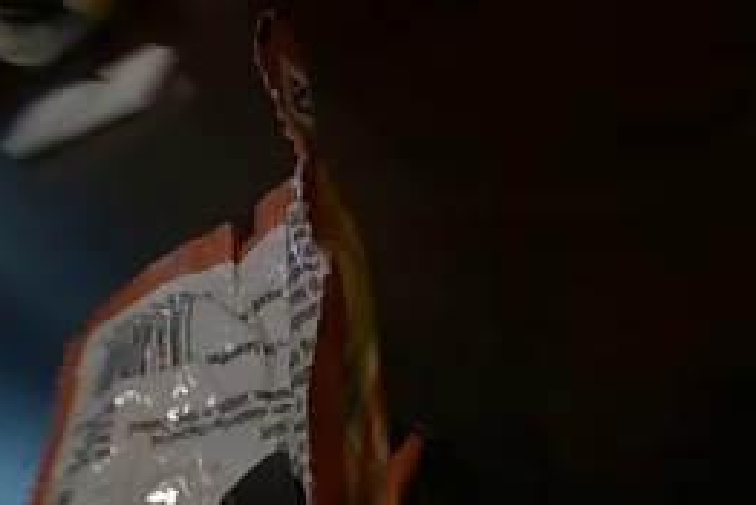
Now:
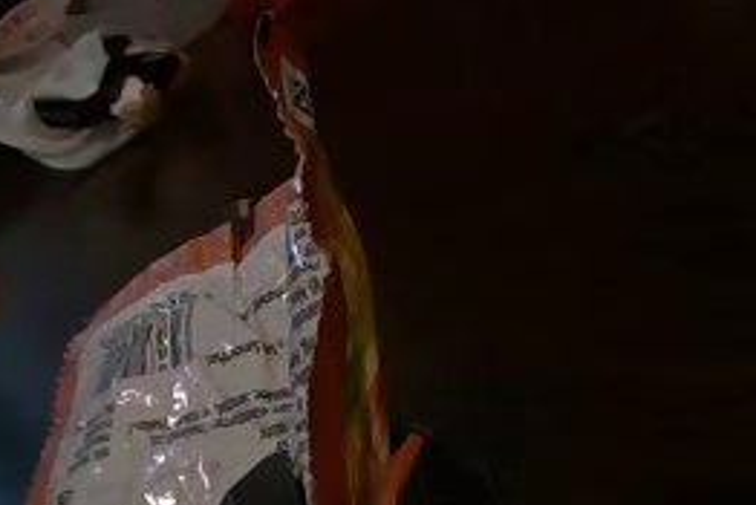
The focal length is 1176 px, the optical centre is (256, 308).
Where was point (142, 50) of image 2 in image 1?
out of view
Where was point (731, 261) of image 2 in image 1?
[609, 100]
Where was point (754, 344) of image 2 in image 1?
[621, 177]
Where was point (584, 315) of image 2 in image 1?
[477, 164]
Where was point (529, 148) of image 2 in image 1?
[443, 8]
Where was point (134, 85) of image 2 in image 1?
out of view
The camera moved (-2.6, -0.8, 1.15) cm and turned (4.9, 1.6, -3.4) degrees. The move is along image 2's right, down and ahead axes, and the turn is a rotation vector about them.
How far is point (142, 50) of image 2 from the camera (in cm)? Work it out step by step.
Same point in image 1: out of view, so can't triangulate
Depth ≈ 50.0 cm
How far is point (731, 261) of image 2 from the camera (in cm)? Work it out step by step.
Same point in image 1: (609, 100)
Lens distortion: small
Without the rotation = (609, 100) rotated by (-4.9, -1.6, 3.4) degrees = (578, 223)
Disparity in x = 578 − 731 = -153 px
Pixels from centre = 578 − 256 = 322 px
Depth = (focal length × move right − pixels from centre × move ahead) ÷ disparity = (1176 × (-2.6) − 322 × 1.15) ÷ (-153) = (-3057.6 − 370.3) ÷ (-153) = -3427.9 ÷ (-153) = 22.4 cm
